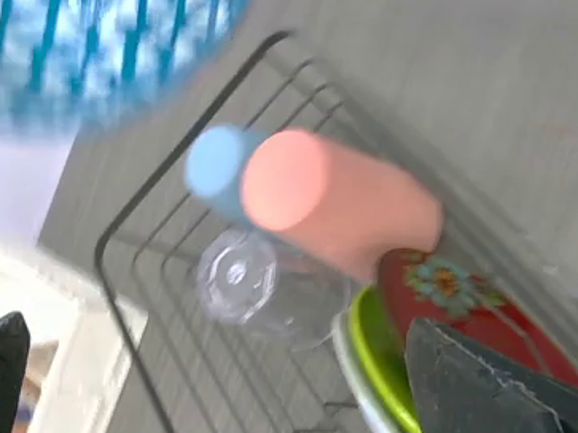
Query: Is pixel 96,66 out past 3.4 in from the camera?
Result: Yes.
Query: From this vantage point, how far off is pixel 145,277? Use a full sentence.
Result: Looking through the camera, pixel 145,277 is about 0.632 m away.
